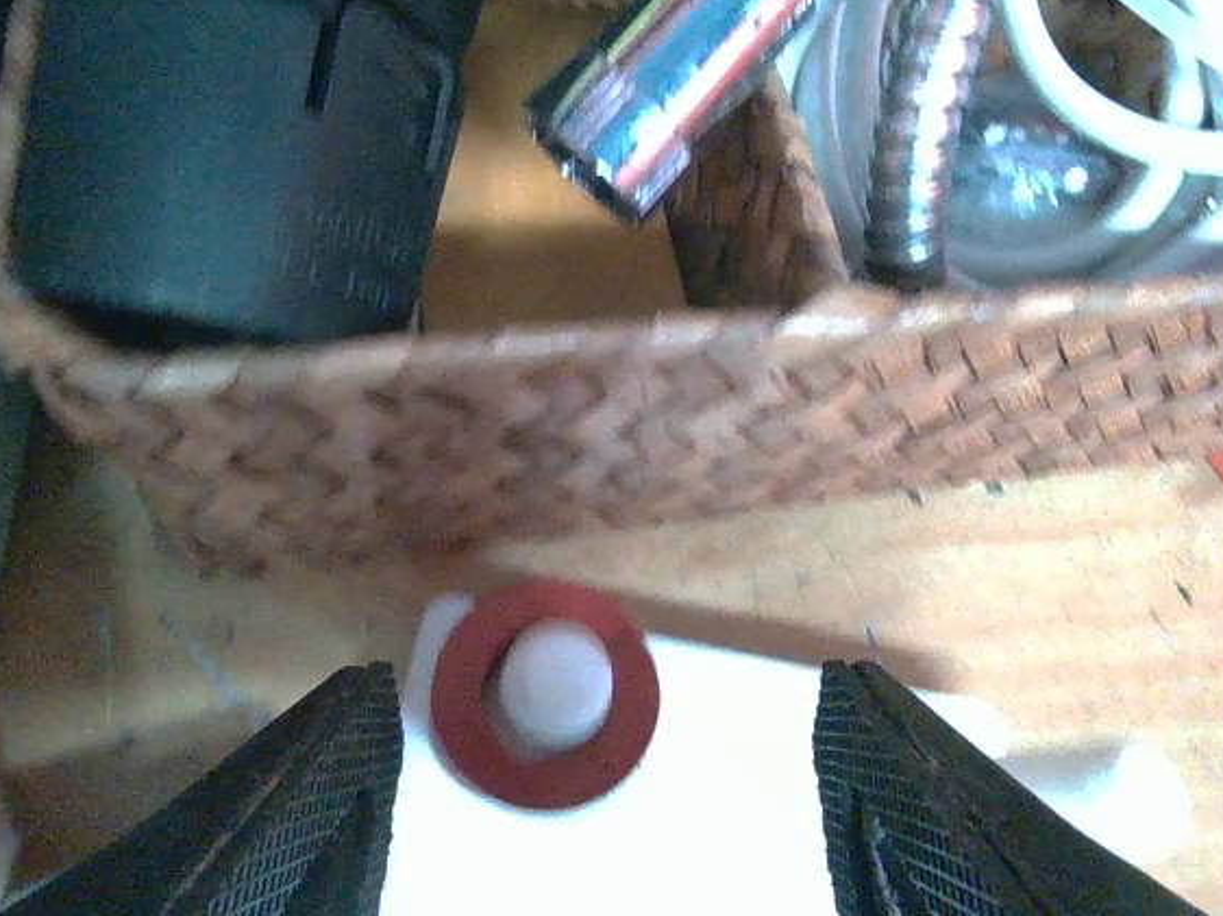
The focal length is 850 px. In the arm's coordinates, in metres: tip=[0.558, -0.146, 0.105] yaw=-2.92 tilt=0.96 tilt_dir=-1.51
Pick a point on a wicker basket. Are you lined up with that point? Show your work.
Wicker basket: at (806, 384)
Where the gripper would land, going straight down: (593, 713)
Error right in the picture ≈ 0.032 m
Error up in the picture ≈ 0.048 m
Picture right, in the arm's axes = (cos(yaw), sin(yaw)) = (cos(-2.92), sin(-2.92)) = (-0.976, -0.220)
Picture up, in the arm's axes = (-sin(yaw), cos(yaw)) = (0.220, -0.976)
Move = error right · picture right + error up · picture up = 0.032 · (-0.976, -0.220) + 0.048 · (0.220, -0.976) = (-0.021, -0.054) m
New position = tip + move = (0.558, -0.146) + (-0.021, -0.054) = (0.537, -0.200) m
Distance to move = √((-0.021)² + (-0.054)²) = 0.058 m
Lined up (within 0.02 m)? 0.058 ≥ 0.02, so no
